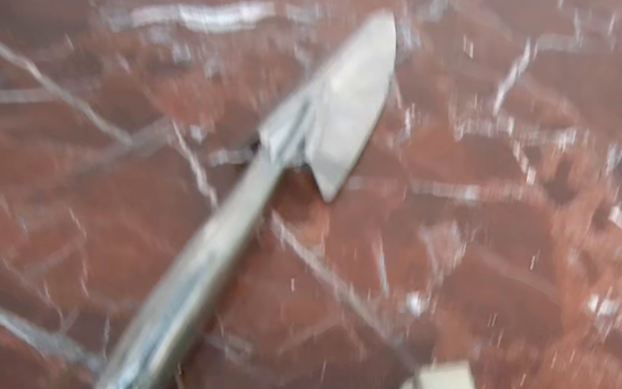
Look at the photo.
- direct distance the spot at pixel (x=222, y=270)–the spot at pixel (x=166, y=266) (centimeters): 4
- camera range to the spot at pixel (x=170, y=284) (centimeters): 25
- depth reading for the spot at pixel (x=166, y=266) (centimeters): 29
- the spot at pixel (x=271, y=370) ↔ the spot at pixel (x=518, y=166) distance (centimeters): 20
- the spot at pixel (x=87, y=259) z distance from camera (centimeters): 29
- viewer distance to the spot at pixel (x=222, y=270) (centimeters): 26
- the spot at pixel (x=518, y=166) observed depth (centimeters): 33
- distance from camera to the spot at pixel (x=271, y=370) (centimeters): 26
